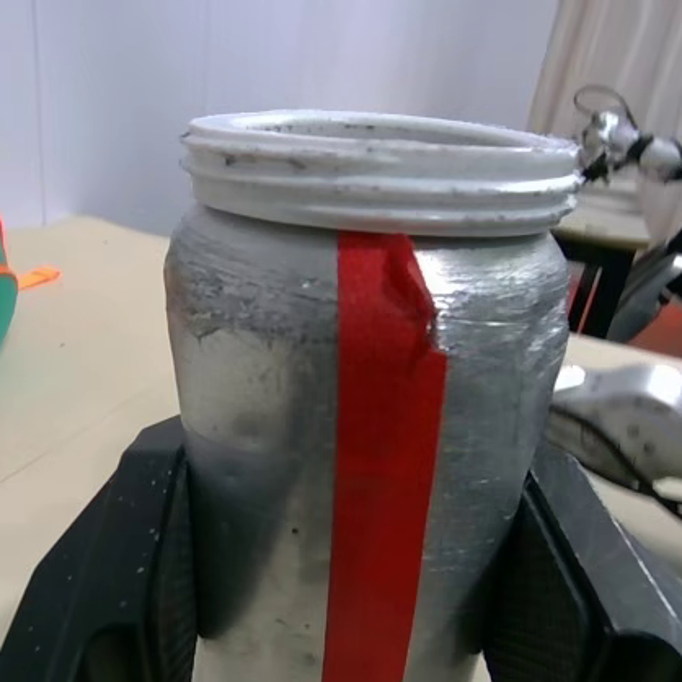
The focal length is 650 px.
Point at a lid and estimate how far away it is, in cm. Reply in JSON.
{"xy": [327, 170], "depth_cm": 5.7}
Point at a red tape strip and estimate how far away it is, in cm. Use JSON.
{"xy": [392, 371], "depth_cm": 5.9}
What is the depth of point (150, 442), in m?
0.08
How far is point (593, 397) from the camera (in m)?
0.34
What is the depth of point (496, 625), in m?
0.08
